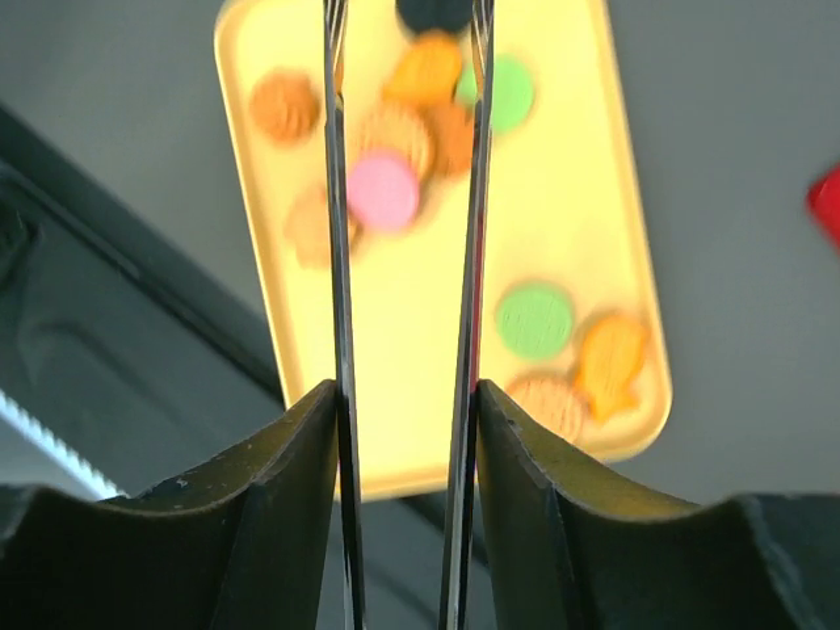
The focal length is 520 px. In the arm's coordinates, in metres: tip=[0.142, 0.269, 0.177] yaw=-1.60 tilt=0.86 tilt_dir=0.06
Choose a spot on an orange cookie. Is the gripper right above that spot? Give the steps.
Orange cookie: pixel (546, 397)
Going straight down, the gripper lands at: (437, 348)
Gap right in the image ≈ 0.064 m
Gap up in the image ≈ -0.026 m
Image right, in the arm's axes = (cos(yaw), sin(yaw)) = (cos(-1.60), sin(-1.60)) = (-0.029, -1.000)
Image up, in the arm's axes = (-sin(yaw), cos(yaw)) = (1.000, -0.029)
Move = gap right * image right + gap up * image up = 0.064 * (-0.029, -1.000) + (-0.026) * (1.000, -0.029) = (-0.028, -0.063) m
Goal = tip + move = (0.142, 0.269) + (-0.028, -0.063) = (0.114, 0.206) m
Length of the move = sqrt((-0.028)^2 + (-0.063)^2) = 0.069 m
Lined up (within 0.02 m)? 0.069 >= 0.02, so no
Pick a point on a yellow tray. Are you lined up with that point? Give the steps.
Yellow tray: pixel (565, 210)
Going straight down, the gripper lands at: (437, 348)
Gap right in the image ≈ 0.074 m
Gap up in the image ≈ 0.081 m
Image right, in the arm's axes = (cos(yaw), sin(yaw)) = (cos(-1.60), sin(-1.60)) = (-0.029, -1.000)
Image up, in the arm's axes = (-sin(yaw), cos(yaw)) = (1.000, -0.029)
Move = gap right * image right + gap up * image up = 0.074 * (-0.029, -1.000) + 0.081 * (1.000, -0.029) = (0.079, -0.076) m
Goal = tip + move = (0.142, 0.269) + (0.079, -0.076) = (0.221, 0.193) m
Length of the move = sqrt(0.079^2 + (-0.076)^2) = 0.110 m
Lined up (within 0.02 m)? 0.110 >= 0.02, so no
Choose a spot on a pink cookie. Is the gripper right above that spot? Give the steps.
Pink cookie: pixel (383, 187)
Going straight down, the gripper lands at: (437, 348)
Gap right in the image ≈ -0.030 m
Gap up in the image ≈ 0.092 m
Image right, in the arm's axes = (cos(yaw), sin(yaw)) = (cos(-1.60), sin(-1.60)) = (-0.029, -1.000)
Image up, in the arm's axes = (-sin(yaw), cos(yaw)) = (1.000, -0.029)
Move = gap right * image right + gap up * image up = -0.030 * (-0.029, -1.000) + 0.092 * (1.000, -0.029) = (0.093, 0.027) m
Goal = tip + move = (0.142, 0.269) + (0.093, 0.027) = (0.235, 0.296) m
Length of the move = sqrt(0.093^2 + 0.027^2) = 0.097 m
Lined up (within 0.02 m)? 0.097 >= 0.02, so no
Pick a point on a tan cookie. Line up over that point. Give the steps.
Tan cookie: pixel (307, 219)
Going straight down, the gripper lands at: (437, 348)
Gap right in the image ≈ -0.075 m
Gap up in the image ≈ 0.075 m
Image right, in the arm's axes = (cos(yaw), sin(yaw)) = (cos(-1.60), sin(-1.60)) = (-0.029, -1.000)
Image up, in the arm's axes = (-sin(yaw), cos(yaw)) = (1.000, -0.029)
Move = gap right * image right + gap up * image up = -0.075 * (-0.029, -1.000) + 0.075 * (1.000, -0.029) = (0.077, 0.073) m
Goal = tip + move = (0.142, 0.269) + (0.077, 0.073) = (0.219, 0.342) m
Length of the move = sqrt(0.077^2 + 0.073^2) = 0.106 m
Lined up before moving (within 0.02 m)? 0.106 >= 0.02, so no
